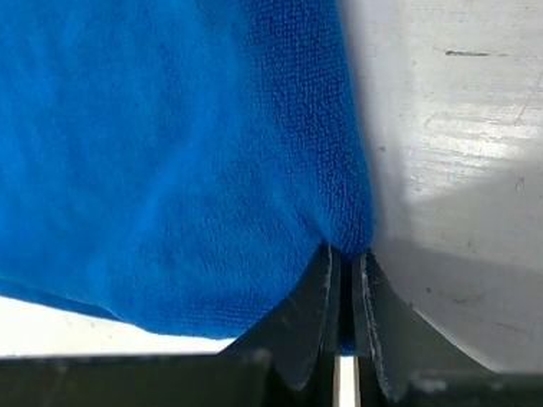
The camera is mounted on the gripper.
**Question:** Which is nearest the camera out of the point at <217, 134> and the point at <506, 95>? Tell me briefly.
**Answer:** Going with the point at <506, 95>.

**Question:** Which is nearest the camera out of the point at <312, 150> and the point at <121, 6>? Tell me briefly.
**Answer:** Going with the point at <312, 150>.

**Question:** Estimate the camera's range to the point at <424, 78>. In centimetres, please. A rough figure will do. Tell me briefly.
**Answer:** Looks like 12 cm.

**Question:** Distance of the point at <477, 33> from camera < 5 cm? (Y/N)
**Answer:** N

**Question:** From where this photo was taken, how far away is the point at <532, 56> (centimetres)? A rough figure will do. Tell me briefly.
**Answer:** I'd estimate 10 cm.

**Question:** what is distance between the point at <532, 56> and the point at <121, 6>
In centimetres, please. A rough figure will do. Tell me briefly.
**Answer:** 12 cm or so.

